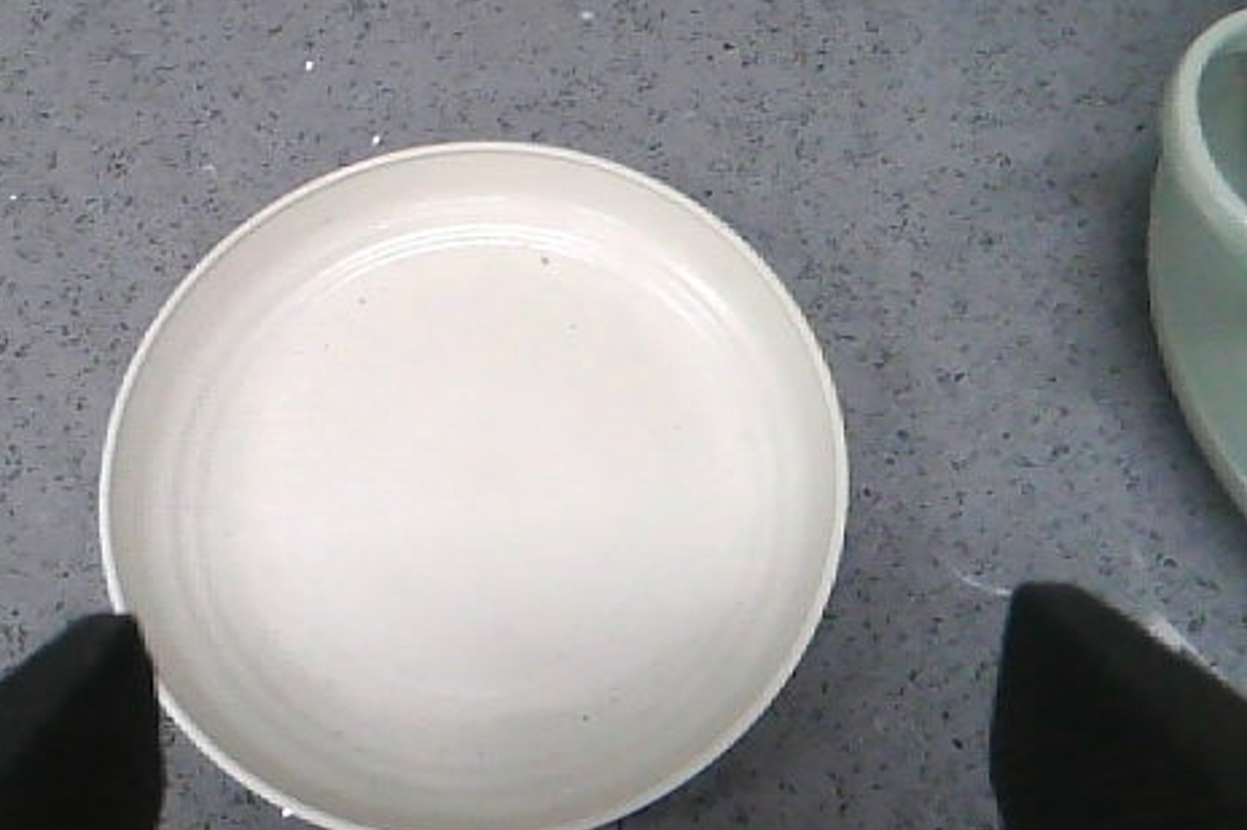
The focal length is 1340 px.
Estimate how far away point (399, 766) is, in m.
0.33
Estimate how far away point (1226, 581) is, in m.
0.36
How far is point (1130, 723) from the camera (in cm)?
9.6
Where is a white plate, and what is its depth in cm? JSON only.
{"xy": [477, 487], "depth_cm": 36.8}
